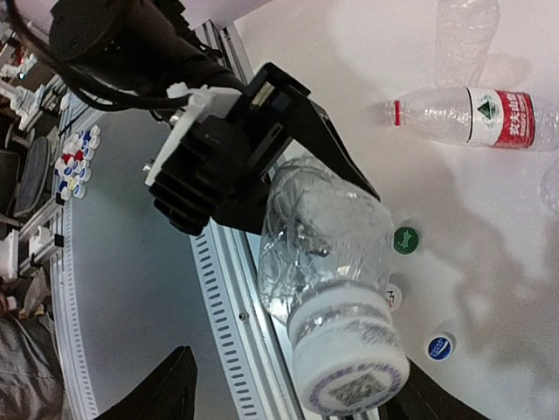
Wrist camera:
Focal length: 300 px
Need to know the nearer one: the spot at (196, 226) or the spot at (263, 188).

the spot at (196, 226)

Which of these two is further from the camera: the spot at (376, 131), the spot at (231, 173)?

the spot at (376, 131)

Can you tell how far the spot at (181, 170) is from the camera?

roughly 0.092 m

